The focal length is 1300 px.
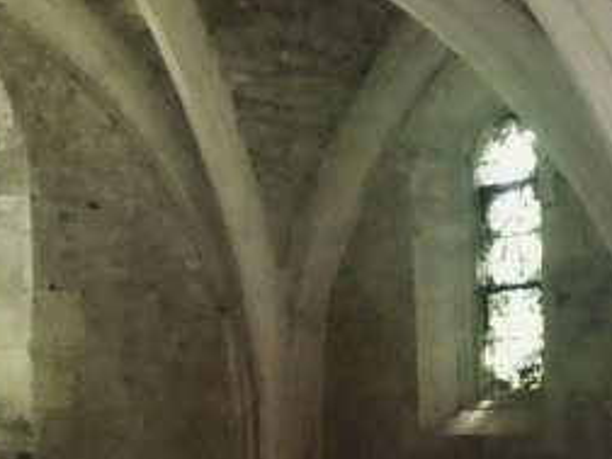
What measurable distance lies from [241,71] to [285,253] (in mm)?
1026

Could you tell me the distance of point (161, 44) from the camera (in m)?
5.97

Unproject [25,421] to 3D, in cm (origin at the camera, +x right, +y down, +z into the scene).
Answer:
(-134, 92, 612)

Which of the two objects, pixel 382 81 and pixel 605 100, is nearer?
pixel 605 100

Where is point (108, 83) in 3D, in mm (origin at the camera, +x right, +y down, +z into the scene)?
(-975, -713, 6425)

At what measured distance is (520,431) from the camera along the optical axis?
6111 mm

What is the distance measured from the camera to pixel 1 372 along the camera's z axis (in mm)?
6219

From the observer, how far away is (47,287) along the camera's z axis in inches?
247

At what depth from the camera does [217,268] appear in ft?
22.2

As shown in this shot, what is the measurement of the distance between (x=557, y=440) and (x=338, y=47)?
2203mm

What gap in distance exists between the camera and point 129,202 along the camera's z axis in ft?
21.7

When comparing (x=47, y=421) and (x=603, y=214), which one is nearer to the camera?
(x=603, y=214)

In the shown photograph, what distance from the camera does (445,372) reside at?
21.7 ft

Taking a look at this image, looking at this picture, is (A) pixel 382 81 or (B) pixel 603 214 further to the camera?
(A) pixel 382 81

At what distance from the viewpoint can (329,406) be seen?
6983 millimetres

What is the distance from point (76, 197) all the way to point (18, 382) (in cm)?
96

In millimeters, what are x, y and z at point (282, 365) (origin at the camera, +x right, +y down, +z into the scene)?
(-122, 717, 6820)

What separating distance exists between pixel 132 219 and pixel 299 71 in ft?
3.69

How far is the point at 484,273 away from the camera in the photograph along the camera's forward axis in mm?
6603

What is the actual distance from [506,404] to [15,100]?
2.79 m

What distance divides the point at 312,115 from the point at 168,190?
0.83 meters
